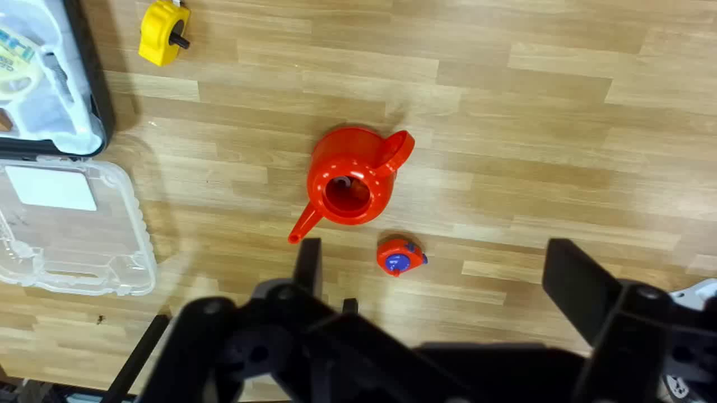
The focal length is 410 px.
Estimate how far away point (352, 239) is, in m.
0.616
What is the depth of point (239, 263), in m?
0.668
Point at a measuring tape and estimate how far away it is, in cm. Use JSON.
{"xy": [161, 32], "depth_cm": 42.4}
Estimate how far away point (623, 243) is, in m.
0.571
